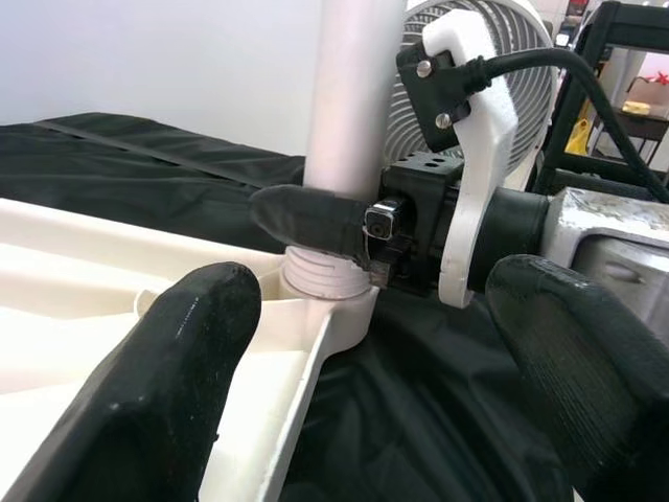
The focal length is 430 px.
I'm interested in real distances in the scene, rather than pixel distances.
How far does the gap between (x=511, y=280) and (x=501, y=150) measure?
7.9 cm

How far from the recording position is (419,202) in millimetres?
172

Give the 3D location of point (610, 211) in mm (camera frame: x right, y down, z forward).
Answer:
(93, -13, 145)

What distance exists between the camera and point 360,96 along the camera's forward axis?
174mm

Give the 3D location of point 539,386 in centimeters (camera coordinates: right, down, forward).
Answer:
(3.7, 2.5, 7.8)

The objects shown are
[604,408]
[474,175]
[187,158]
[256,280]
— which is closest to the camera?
[604,408]

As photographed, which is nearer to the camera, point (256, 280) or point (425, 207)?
point (256, 280)

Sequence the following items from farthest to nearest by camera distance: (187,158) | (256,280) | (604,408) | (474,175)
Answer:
(187,158) > (474,175) > (256,280) > (604,408)

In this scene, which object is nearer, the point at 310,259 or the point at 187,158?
the point at 310,259

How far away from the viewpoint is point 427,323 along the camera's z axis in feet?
0.808

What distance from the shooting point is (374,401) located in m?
0.191

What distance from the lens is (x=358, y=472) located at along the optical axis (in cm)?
16.2

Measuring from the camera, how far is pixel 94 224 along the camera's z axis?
230 millimetres

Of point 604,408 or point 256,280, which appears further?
point 256,280

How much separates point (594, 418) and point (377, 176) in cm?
14.1

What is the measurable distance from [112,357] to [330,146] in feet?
0.455

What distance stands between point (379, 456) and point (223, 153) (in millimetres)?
410

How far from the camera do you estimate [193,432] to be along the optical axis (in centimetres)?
6.3

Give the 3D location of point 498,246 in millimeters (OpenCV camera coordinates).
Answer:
(60, -2, 162)

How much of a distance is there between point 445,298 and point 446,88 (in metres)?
0.086

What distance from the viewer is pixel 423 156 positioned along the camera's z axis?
0.195m

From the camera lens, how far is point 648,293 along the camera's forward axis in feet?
0.399

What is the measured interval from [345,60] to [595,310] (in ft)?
0.457
